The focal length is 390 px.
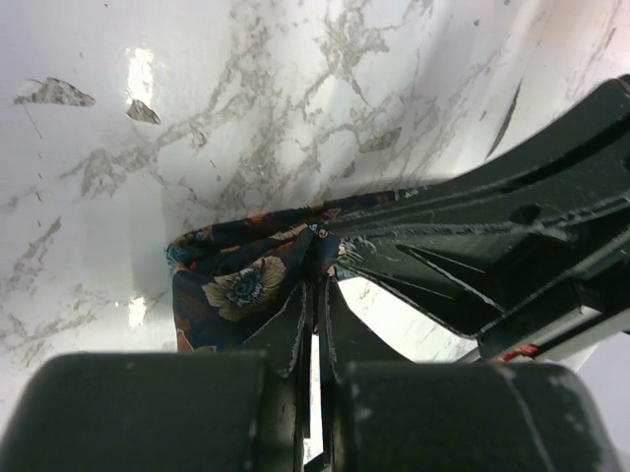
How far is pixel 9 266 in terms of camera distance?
0.105m

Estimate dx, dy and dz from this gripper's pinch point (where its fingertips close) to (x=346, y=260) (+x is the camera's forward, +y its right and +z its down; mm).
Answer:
(11, 13, -9)

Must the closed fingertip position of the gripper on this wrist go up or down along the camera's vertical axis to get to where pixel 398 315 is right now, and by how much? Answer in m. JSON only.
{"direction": "down", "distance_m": 0.042}

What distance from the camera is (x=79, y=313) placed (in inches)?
4.97

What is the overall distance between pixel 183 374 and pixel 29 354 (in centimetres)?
12.4

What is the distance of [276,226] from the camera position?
0.515 ft

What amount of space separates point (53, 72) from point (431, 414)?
0.351 feet

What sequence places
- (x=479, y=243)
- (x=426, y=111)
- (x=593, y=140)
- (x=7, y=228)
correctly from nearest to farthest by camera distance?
1. (x=7, y=228)
2. (x=593, y=140)
3. (x=479, y=243)
4. (x=426, y=111)

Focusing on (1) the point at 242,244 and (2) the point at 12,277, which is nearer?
(2) the point at 12,277

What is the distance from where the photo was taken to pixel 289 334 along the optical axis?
0.088 metres

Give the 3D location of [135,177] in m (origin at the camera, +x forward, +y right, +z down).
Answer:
(0.115, -0.055, -0.018)

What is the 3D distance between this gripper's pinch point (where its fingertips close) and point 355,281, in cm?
8.7

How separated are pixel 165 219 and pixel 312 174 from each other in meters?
0.062

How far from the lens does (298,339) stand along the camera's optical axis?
0.282 ft

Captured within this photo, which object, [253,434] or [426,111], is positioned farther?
[426,111]

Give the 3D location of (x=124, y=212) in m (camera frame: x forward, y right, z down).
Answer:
(0.119, -0.061, -0.008)

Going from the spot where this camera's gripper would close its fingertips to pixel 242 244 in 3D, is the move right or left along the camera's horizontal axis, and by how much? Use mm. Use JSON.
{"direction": "left", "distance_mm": 28}

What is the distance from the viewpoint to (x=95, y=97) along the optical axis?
3.85 inches

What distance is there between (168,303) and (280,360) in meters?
0.091

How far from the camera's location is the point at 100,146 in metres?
0.105

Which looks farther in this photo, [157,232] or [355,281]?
[355,281]

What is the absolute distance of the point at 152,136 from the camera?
0.112m

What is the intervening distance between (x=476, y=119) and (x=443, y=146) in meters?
0.030

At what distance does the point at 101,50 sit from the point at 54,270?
0.212 ft

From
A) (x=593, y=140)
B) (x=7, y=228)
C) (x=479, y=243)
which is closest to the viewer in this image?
(x=7, y=228)

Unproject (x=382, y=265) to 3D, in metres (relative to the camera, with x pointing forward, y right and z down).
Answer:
(0.161, 0.026, 0.011)

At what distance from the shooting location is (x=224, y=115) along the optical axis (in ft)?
0.404
